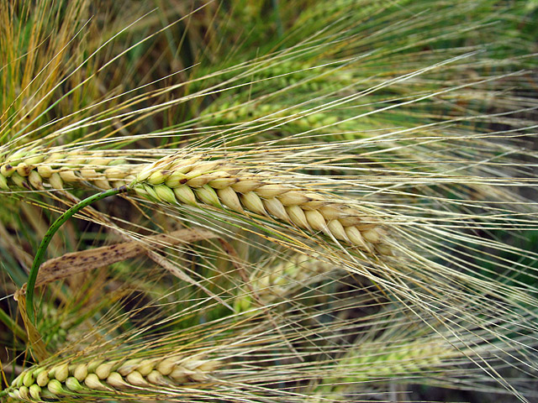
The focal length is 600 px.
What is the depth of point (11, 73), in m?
0.239
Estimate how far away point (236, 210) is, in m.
0.186
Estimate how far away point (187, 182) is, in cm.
18.6
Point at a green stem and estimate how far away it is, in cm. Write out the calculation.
Location: (48, 240)
Edges: (26, 311), (120, 186)
Apparent size = √((120 - 26)² + (311 - 186)²) = 156 px
Real size ≈ 4.9 cm
Depth = focal length · real size / apparent size = 600 · 4.9 / 156 = 18.8 cm
